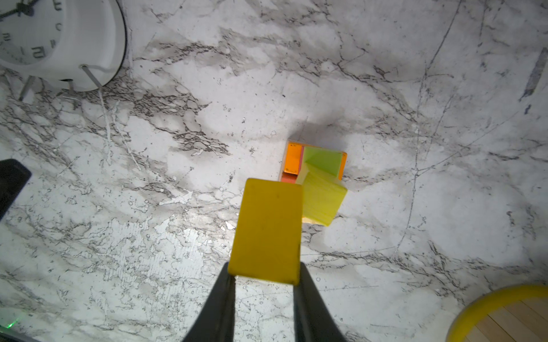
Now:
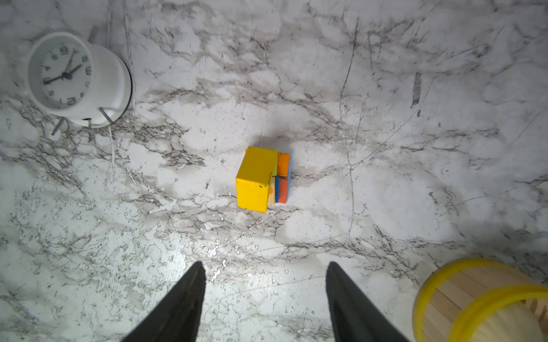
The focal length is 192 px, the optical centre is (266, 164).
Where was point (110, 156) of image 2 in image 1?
[104, 130]
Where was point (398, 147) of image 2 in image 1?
[484, 153]
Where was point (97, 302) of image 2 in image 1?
[106, 289]
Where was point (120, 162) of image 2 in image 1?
[118, 139]
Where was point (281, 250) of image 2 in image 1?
[314, 258]
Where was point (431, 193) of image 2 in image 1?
[509, 212]
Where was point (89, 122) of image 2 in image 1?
[70, 85]
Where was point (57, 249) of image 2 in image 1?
[53, 234]
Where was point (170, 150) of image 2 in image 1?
[184, 129]
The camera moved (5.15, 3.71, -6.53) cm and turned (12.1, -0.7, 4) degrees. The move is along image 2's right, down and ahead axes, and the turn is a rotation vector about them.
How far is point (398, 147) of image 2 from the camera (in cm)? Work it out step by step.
In image 1: (484, 153)
Lens distortion: small
With the camera's turn undone = (484, 153) rotated by (-12.1, 0.7, -4) degrees = (490, 178)
Parallax in x = 490 − 398 = 92 px
Pixels from centre = 490 − 266 = 224 px
Depth = (focal length × move right − pixels from centre × move ahead) ÷ parallax = (192 × 5.15 − 224 × (-6.53)) ÷ 92 = (988.8 − (-1462.72)) ÷ 92 = 2451.52 ÷ 92 = 26.6 cm
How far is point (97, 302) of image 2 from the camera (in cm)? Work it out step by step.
In image 1: (106, 289)
Lens distortion: small, but non-square pixels can throw off triangulation
Depth ≈ 30.3 cm
